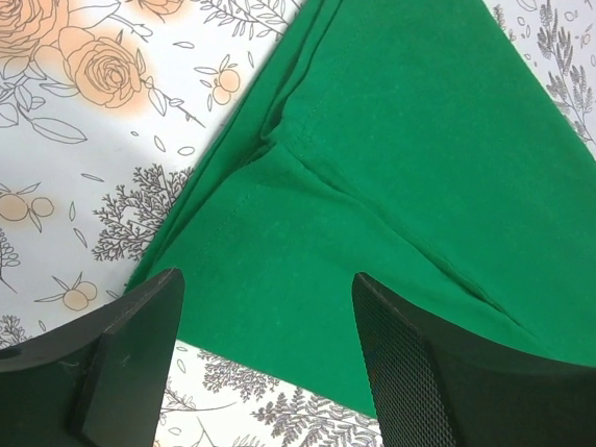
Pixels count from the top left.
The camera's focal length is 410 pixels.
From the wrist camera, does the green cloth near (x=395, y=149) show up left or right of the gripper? Right
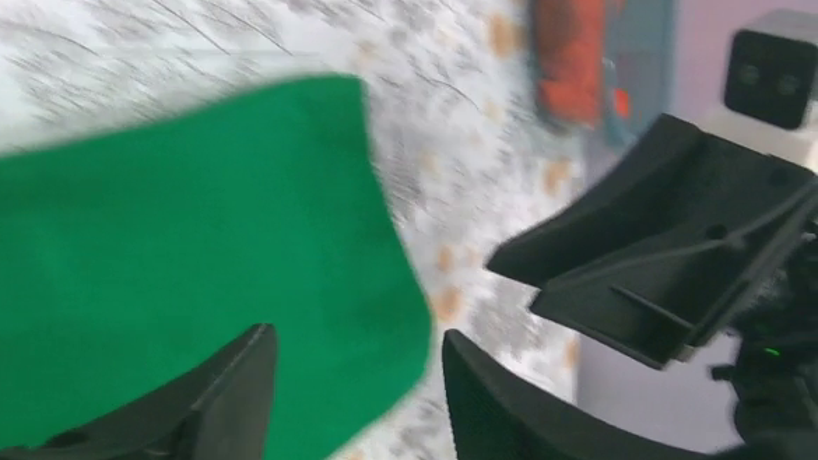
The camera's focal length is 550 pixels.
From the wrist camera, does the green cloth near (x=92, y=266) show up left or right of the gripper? Left
